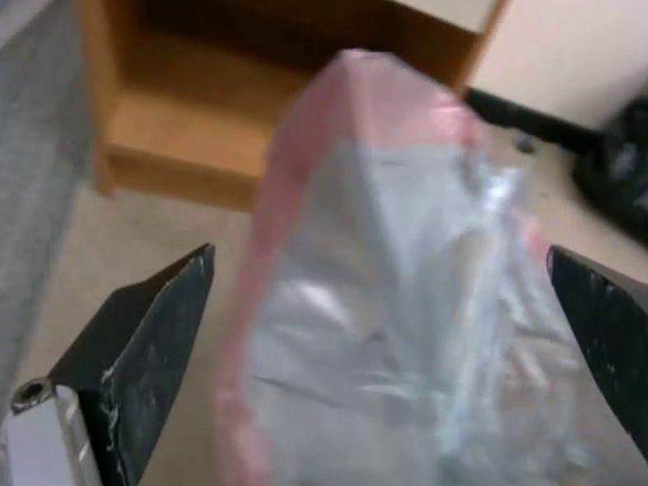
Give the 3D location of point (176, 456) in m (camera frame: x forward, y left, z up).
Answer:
(0.397, 0.143, -0.156)

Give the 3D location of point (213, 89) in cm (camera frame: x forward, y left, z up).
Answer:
(55.8, 14.9, 15.7)

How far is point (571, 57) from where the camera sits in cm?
80.0

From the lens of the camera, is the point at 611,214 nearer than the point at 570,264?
No

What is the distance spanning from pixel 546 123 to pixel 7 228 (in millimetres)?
977

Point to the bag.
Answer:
(393,323)

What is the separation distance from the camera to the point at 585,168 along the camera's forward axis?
34.67 inches

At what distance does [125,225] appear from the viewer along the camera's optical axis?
0.501m

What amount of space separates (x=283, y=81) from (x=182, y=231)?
8.98 inches

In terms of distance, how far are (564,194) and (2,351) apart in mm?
952

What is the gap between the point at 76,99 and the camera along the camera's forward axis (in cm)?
57.4

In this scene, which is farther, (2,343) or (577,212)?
(577,212)

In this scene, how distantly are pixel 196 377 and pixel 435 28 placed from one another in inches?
16.93

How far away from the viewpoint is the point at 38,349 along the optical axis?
412 millimetres

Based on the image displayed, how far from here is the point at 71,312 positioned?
1.433 ft

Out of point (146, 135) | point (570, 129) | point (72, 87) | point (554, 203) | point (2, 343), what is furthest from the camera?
point (570, 129)

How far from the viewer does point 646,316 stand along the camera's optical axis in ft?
0.266

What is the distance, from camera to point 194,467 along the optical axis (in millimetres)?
396
